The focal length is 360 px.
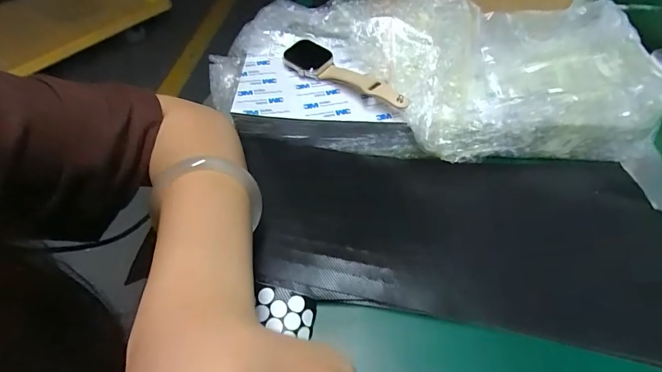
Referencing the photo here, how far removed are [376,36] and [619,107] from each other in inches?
7.75

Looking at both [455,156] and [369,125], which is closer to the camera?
[455,156]

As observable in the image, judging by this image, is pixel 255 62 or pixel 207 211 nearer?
pixel 207 211

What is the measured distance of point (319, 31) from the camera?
359mm

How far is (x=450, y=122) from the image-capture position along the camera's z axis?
11.11 inches

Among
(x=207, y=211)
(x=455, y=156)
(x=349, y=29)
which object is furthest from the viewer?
(x=349, y=29)

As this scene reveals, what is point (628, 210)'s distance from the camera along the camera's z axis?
281mm

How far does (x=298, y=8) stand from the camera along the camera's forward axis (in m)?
0.36

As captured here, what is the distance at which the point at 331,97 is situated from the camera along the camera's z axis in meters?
0.32

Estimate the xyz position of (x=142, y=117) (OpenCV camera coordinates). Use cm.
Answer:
(-12.3, -4.5, 23.6)

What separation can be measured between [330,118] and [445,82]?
0.10 m

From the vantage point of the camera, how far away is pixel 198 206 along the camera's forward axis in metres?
0.20

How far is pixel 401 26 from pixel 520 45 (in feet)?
0.36

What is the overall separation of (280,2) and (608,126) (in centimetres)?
31.6

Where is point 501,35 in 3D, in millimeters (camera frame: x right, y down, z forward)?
(157, -139, 335)

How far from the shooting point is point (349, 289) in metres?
0.23

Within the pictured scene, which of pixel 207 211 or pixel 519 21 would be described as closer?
pixel 207 211

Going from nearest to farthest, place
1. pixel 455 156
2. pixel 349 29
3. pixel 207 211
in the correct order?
pixel 207 211, pixel 455 156, pixel 349 29

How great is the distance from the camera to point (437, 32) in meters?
0.31

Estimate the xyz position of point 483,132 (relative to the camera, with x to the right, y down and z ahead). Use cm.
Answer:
(11.8, -4.2, 28.0)

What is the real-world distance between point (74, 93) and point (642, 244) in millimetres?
407

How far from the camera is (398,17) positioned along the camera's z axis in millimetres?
323

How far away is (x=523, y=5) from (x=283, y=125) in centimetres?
25.9
